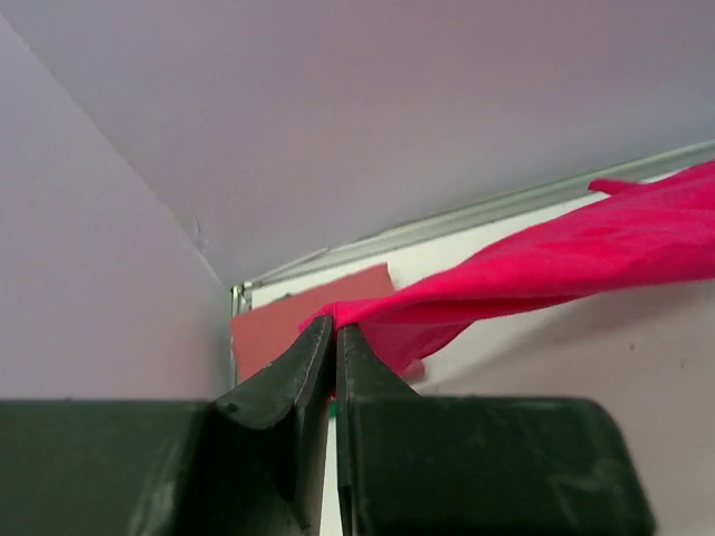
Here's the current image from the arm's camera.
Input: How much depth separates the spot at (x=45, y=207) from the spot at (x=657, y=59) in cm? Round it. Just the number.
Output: 18
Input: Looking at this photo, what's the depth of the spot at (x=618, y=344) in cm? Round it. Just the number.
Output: 61
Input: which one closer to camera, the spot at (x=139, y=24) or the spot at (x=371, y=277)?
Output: spot at (x=139, y=24)
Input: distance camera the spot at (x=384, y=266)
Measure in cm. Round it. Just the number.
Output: 72
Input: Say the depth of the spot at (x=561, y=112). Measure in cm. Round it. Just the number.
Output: 67
